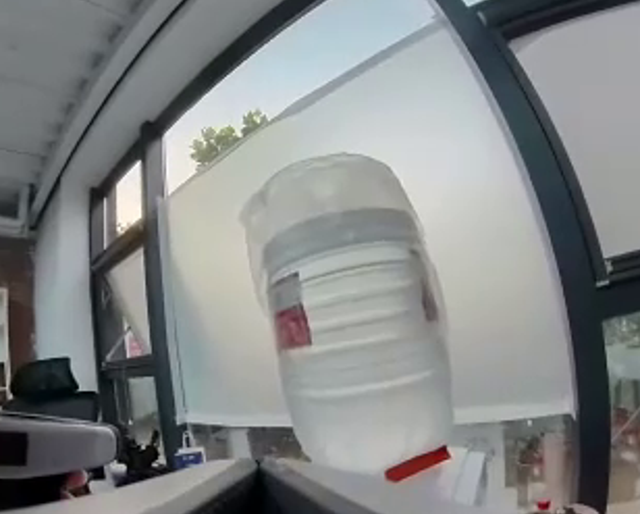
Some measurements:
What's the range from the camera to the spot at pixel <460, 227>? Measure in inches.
34.1
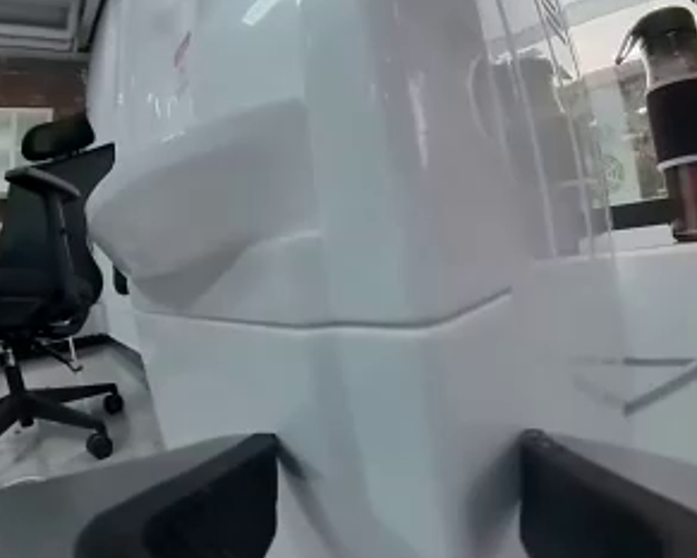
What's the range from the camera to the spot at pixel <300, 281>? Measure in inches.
3.8
